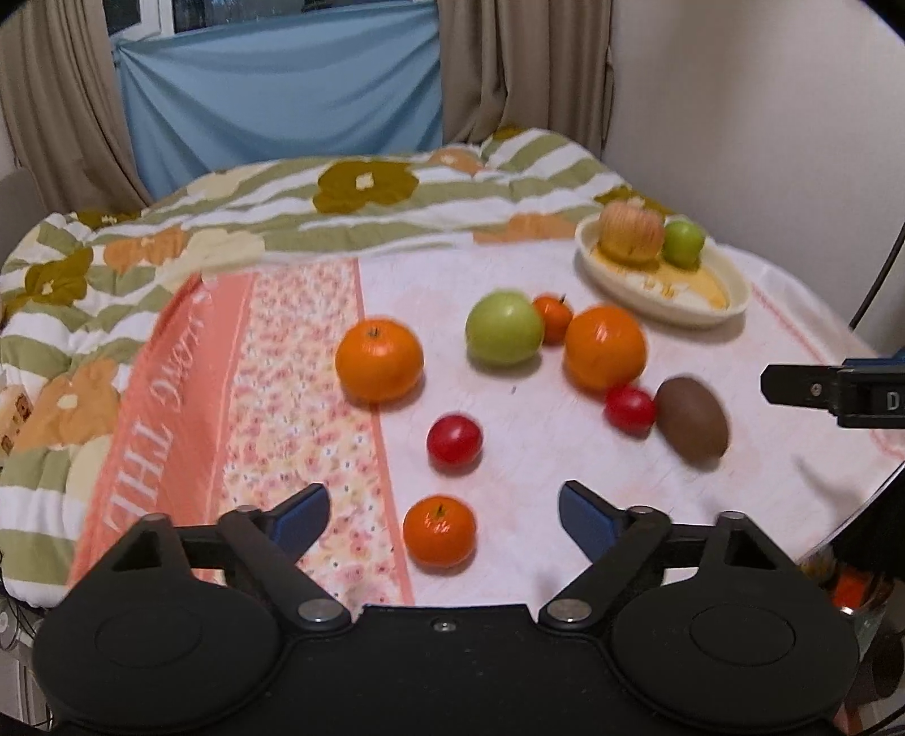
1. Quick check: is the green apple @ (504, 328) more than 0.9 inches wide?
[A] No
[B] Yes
[B]
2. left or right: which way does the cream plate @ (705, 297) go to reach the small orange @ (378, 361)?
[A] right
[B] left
[B]
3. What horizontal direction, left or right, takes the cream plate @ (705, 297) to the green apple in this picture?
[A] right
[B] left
[B]
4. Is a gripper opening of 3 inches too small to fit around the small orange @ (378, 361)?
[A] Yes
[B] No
[B]
